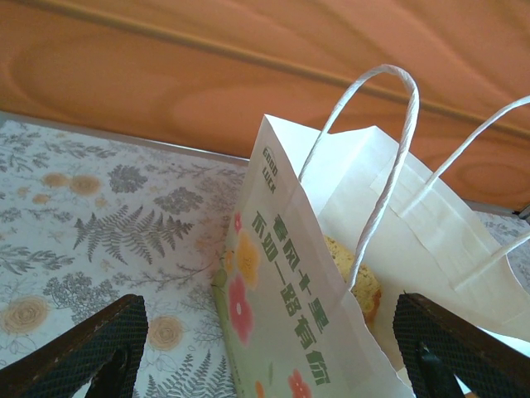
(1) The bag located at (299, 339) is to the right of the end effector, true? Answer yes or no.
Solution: yes
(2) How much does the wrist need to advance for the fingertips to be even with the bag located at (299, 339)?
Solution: 8.3 centimeters
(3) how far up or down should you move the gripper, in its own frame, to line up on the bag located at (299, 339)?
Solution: 11.1 centimeters down
